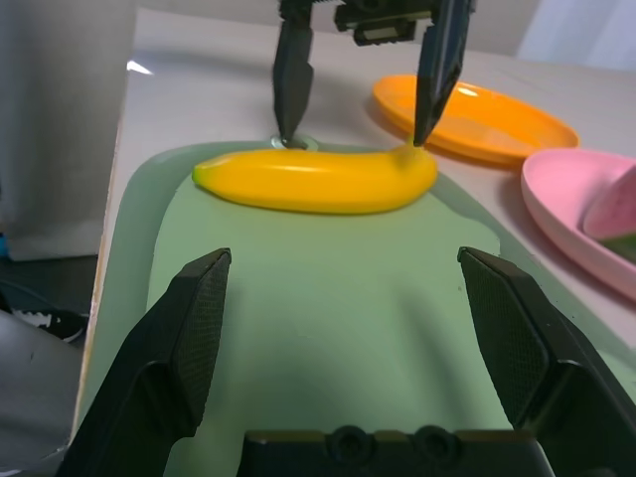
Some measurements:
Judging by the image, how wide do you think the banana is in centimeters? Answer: 3.4
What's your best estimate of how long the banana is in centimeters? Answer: 13.9
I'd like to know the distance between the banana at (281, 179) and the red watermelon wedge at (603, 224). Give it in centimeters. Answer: 18.4
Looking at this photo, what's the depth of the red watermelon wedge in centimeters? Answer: 22.0
